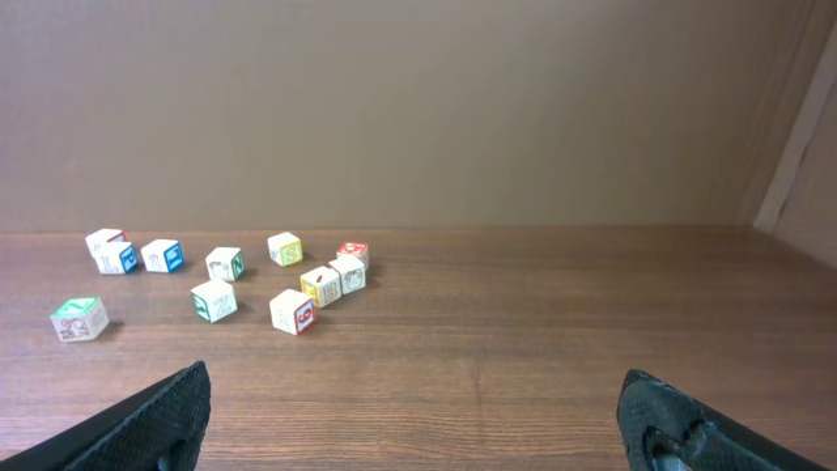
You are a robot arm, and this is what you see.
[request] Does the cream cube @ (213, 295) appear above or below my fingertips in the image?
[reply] above
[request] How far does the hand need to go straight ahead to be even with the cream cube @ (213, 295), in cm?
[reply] 28.9
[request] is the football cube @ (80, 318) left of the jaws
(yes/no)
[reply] yes
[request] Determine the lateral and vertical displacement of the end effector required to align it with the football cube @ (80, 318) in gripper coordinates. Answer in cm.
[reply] left: 31.4; down: 16.3
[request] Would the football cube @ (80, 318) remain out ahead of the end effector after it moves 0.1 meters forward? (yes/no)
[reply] yes
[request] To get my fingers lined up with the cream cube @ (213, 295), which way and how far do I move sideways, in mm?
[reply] left: 204
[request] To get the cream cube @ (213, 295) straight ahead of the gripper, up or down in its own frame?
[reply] down
